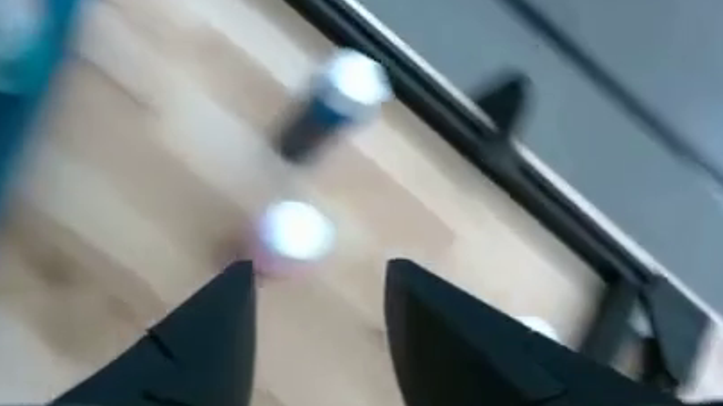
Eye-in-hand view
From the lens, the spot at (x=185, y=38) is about 37.1 cm away.
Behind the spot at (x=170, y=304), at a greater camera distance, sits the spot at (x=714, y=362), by 13.9 cm.
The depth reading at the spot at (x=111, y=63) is 34.6 cm.
